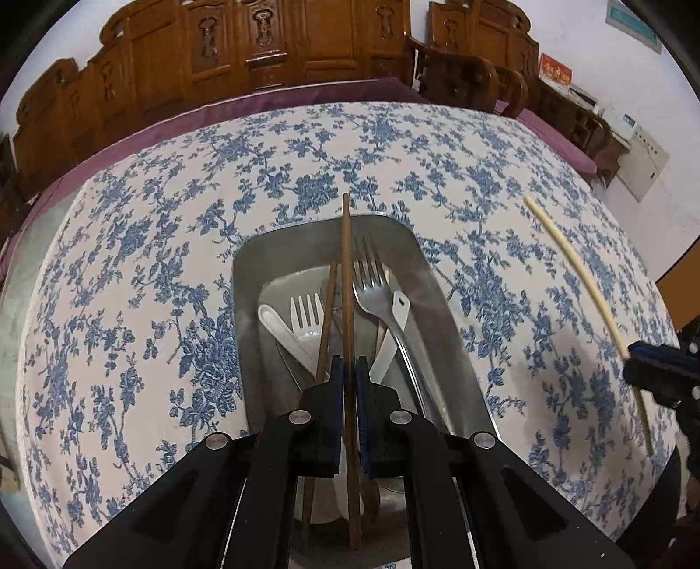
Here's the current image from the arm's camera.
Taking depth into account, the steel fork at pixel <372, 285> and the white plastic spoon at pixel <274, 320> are 7.5 cm apart.
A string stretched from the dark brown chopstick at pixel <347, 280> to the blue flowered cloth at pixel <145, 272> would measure 22.1 cm.
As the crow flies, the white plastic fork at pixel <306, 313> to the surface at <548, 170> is 51.4 cm.
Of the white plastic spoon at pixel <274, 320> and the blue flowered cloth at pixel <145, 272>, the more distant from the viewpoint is the blue flowered cloth.
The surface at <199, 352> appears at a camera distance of 18.2 cm.
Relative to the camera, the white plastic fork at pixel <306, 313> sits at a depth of 19.7 cm.
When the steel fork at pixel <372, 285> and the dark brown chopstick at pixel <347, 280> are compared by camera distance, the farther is the steel fork.
